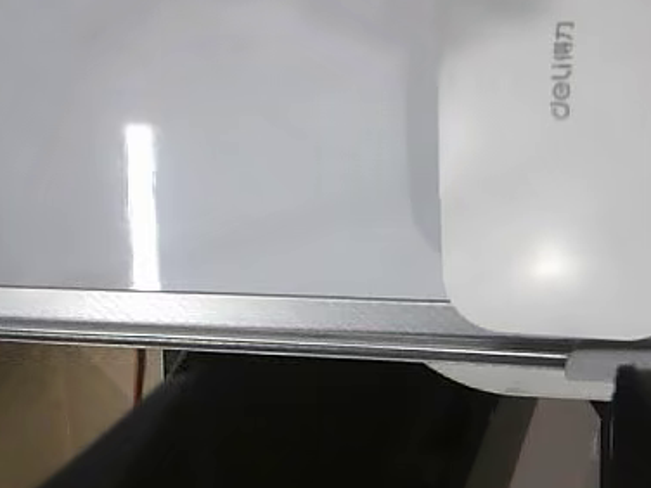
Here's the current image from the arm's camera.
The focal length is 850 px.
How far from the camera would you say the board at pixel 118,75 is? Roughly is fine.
28 centimeters.
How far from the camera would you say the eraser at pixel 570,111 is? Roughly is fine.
20 centimeters.
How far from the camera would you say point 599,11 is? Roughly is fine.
19 centimeters.
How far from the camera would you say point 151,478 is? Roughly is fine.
10 centimeters.
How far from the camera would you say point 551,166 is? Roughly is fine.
20 centimeters.
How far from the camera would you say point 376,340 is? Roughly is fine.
25 centimeters.
